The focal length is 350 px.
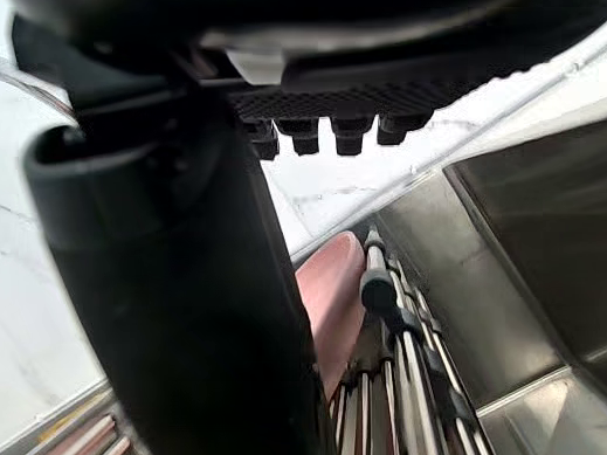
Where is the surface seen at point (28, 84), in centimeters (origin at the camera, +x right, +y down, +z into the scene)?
(-29.0, -15.1, 38.6)

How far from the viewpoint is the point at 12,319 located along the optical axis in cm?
54.4

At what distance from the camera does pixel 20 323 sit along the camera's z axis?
21.34 inches

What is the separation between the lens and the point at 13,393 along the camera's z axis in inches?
21.95

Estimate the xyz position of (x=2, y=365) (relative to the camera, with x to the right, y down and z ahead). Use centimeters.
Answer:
(-44.7, 20.5, 55.6)

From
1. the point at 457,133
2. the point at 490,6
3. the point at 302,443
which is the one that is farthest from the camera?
the point at 457,133

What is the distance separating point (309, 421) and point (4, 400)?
70.3 centimetres

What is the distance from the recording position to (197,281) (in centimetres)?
5.3

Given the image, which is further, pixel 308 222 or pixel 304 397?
pixel 308 222

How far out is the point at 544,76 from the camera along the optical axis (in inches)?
15.63

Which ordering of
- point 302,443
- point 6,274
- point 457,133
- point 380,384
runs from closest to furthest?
point 302,443 < point 380,384 < point 457,133 < point 6,274

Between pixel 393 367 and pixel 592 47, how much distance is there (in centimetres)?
48.8

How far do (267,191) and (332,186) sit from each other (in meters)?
0.386

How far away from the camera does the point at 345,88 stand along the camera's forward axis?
6.5 cm

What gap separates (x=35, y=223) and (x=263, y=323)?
1.931 feet

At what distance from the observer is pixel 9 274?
53.6 cm

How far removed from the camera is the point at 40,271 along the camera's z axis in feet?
1.729

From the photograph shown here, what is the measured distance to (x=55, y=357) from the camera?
0.538 meters

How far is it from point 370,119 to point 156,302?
82mm

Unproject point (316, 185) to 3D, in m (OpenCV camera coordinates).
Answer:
(0.016, -0.055, 0.455)

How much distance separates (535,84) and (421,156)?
0.153 m

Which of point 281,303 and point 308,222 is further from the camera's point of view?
point 308,222

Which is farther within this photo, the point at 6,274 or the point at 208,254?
the point at 6,274
